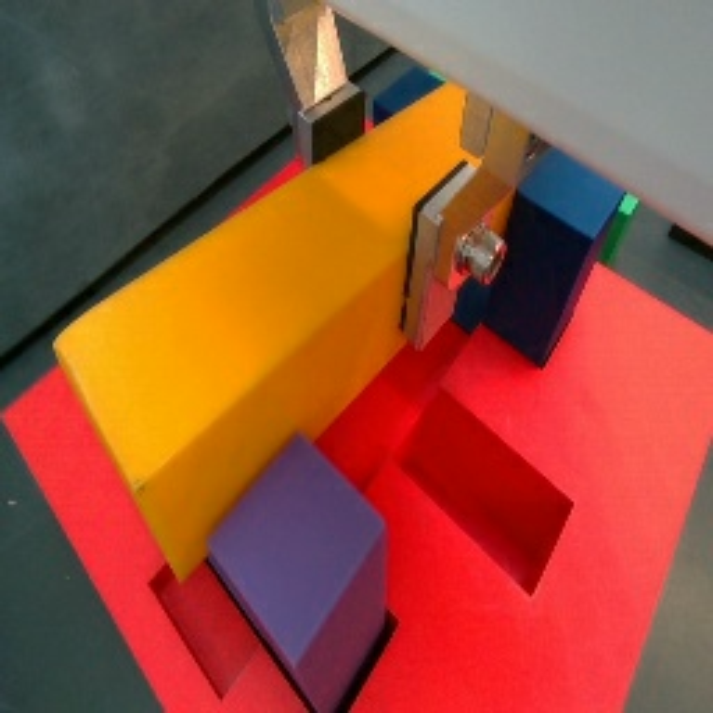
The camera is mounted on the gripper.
distance from camera to the spot at pixel [246, 661] (cm)? No need to be exact. Format: JSON -> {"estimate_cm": 15}
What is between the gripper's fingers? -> A yellow-orange block
Range to the spot at pixel [76, 672] (cm)? No need to be exact. Format: JSON -> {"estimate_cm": 19}
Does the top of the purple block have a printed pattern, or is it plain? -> The top of the purple block is plain, with no printed pattern.
Find the depth of the spot at pixel [597, 552]. Use cm. No need to be exact. Format: JSON -> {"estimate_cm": 15}
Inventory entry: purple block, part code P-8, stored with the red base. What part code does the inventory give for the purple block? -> The inventory gives the purple block's part code as P-8.
what depth is the spot located at [628, 600] at
Use cm. No need to be exact. Format: JSON -> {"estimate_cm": 15}
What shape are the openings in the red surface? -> Four-sided, roughly rectangular
